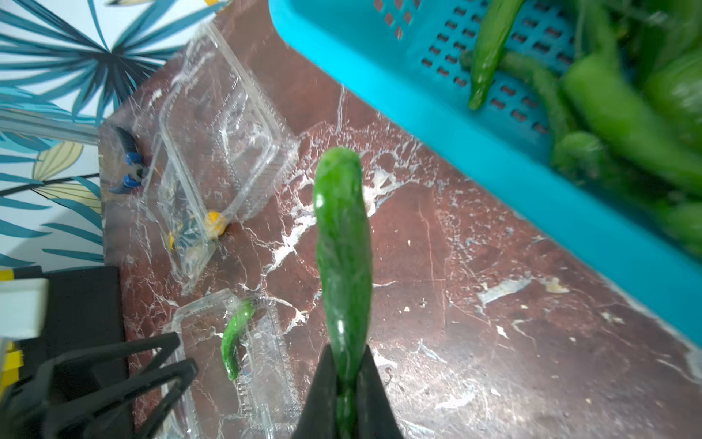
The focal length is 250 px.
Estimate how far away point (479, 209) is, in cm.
17.9
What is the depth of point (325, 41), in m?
0.128
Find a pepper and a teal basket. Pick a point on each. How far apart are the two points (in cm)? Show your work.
Pepper: pixel (498, 20), depth: about 14.9 cm
Teal basket: pixel (418, 90), depth: about 11.1 cm
Difference across the image: about 8.4 cm
Depth difference = 14.9 - 11.1 = 3.8 cm
Distance = sqrt(difference across the image^2 + depth difference^2) = sqrt(8.4^2 + 3.8^2) = 9.2 cm
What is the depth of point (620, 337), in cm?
14.2
